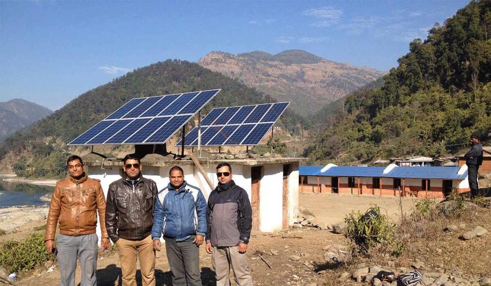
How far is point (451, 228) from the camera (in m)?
7.914
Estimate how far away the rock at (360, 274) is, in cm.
626.6
